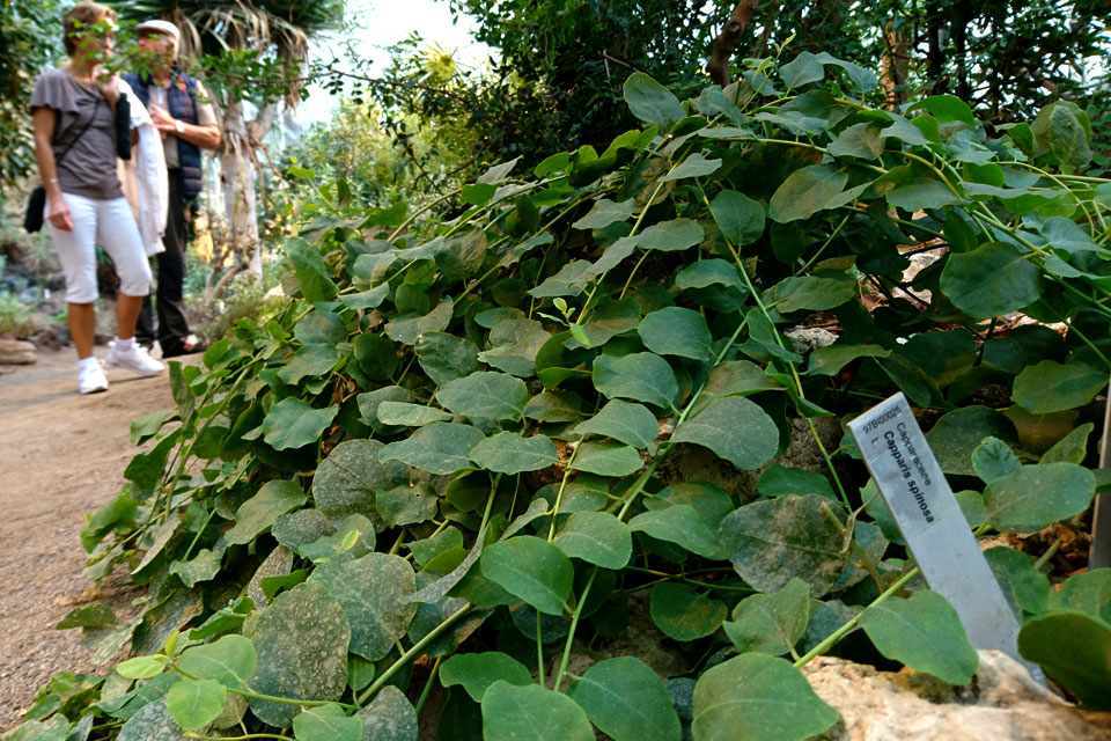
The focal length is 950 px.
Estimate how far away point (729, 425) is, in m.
1.54
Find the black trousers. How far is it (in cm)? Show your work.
Location: (168, 283)
Edge pixels: (163, 354), (177, 171)
Apparent span = √((177 − 163)² + (354 − 171)²) = 184 px
True span ≈ 93.5 cm
Distance = focal length × true span ÷ apparent span = 950 × 93.5 ÷ 184 = 482.7 cm
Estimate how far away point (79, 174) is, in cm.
400.5
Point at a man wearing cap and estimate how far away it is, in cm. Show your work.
Location: (184, 171)
Edge pixels: (170, 23), (173, 354)
Apparent span = √((173 − 170)² + (354 − 23)²) = 331 px
True span ≈ 160.1 cm
Distance = focal length × true span ÷ apparent span = 950 × 160.1 ÷ 331 = 459.5 cm
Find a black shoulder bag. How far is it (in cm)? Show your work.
Location: (41, 191)
Edge pixels: (24, 228), (98, 97)
Apparent span = √((98 − 24)² + (228 − 97)²) = 150 px
True span ≈ 64.7 cm
Distance = focal length × true span ÷ apparent span = 950 × 64.7 ÷ 150 = 409.8 cm
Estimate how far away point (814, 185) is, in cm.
170.9
